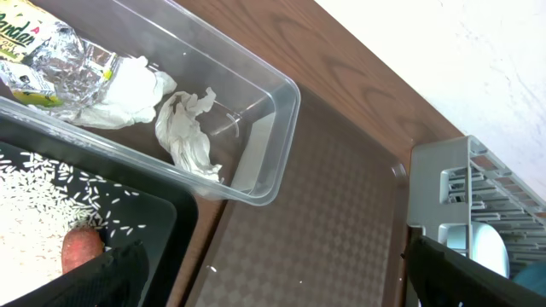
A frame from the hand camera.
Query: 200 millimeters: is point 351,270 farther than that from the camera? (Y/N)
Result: Y
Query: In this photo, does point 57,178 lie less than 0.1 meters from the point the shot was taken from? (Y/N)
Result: N
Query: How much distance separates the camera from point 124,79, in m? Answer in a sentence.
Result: The range from the camera to point 124,79 is 0.260 meters.
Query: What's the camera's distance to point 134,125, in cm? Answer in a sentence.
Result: The distance between the lens and point 134,125 is 27.7 centimeters.
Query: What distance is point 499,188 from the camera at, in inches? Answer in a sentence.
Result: From the viewpoint of this photo, point 499,188 is 21.9 inches away.
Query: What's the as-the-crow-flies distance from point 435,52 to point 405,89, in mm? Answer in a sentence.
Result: A string stretched from point 435,52 to point 405,89 would measure 91 millimeters.
